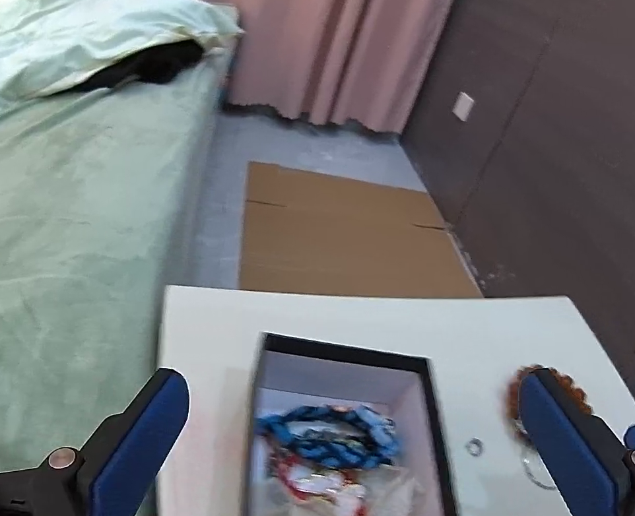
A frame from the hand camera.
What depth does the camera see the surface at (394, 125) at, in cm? 168.8 centimeters
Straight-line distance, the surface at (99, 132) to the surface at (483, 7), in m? 1.351 meters
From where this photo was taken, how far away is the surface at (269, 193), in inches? 48.6 inches
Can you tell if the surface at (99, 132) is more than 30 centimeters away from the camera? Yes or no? Yes
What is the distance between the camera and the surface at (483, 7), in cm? 117.1 centimeters
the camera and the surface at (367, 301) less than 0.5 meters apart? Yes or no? Yes
